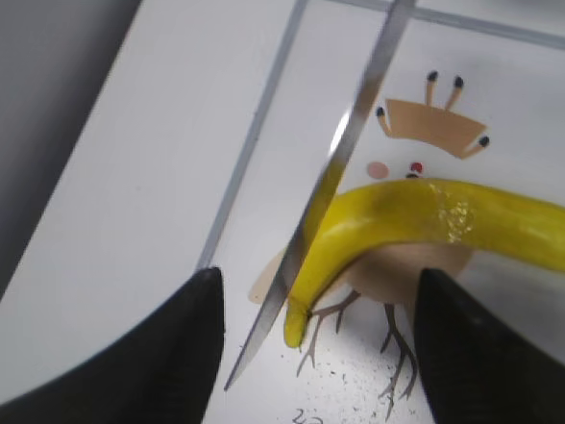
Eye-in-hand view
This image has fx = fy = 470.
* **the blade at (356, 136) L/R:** Right.
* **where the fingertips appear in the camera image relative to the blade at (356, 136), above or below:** Below.
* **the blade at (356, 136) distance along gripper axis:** 18.2cm.
